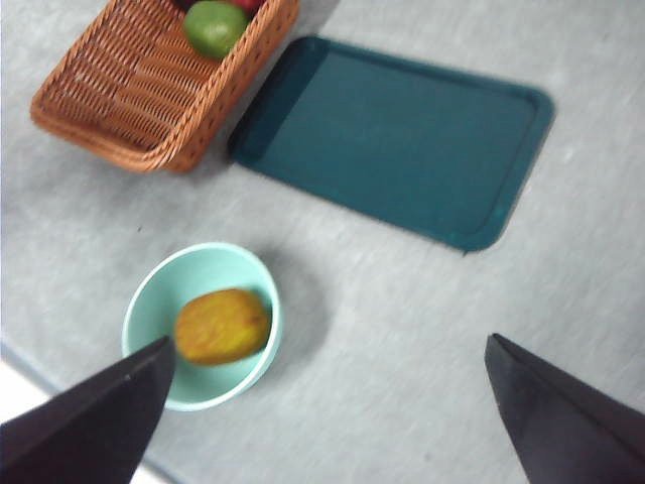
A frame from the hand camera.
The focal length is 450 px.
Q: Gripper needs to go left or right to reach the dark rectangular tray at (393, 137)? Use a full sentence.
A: Relative to the end effector, the dark rectangular tray at (393, 137) falls on the right.
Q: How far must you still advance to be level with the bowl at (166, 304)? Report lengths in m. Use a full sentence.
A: The fingertips would come level with the bowl at (166, 304) after a forward move of 0.220 metres.
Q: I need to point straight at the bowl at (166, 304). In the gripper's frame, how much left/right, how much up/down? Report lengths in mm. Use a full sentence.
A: It's 133 millimetres left and 108 millimetres down in the gripper's frame.
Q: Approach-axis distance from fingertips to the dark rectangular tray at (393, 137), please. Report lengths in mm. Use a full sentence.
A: The remaining forward travel before the fingers are even with the dark rectangular tray at (393, 137) is 311 millimetres.
